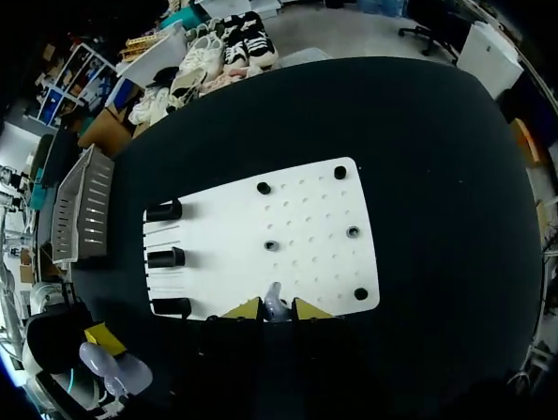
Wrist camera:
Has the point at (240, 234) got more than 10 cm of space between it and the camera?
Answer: Yes
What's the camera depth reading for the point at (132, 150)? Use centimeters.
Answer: 31.8
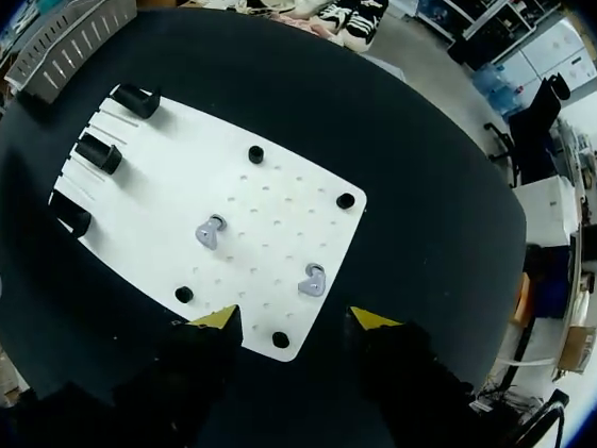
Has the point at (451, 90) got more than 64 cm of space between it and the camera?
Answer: Yes
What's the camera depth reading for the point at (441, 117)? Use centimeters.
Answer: 24.1
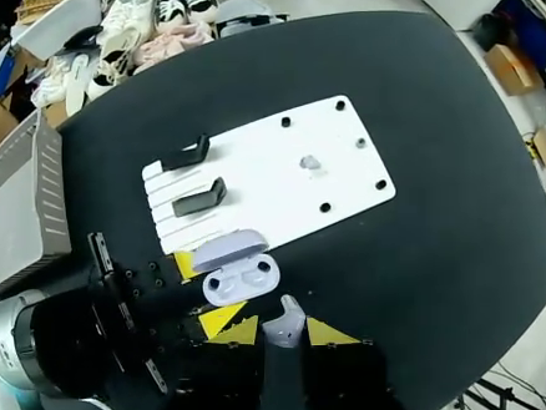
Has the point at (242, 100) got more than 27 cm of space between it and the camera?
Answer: Yes
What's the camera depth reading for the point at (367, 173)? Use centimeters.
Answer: 31.8
